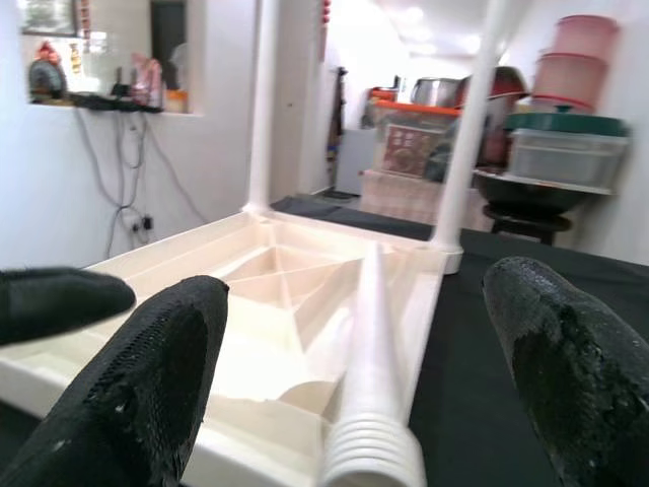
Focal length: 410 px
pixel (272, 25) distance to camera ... 0.612 metres
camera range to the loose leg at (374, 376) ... 0.236 metres
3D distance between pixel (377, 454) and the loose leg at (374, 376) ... 0.072 metres
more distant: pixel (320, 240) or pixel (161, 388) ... pixel (320, 240)
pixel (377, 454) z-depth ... 0.164 metres
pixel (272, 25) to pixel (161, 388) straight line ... 0.644 metres
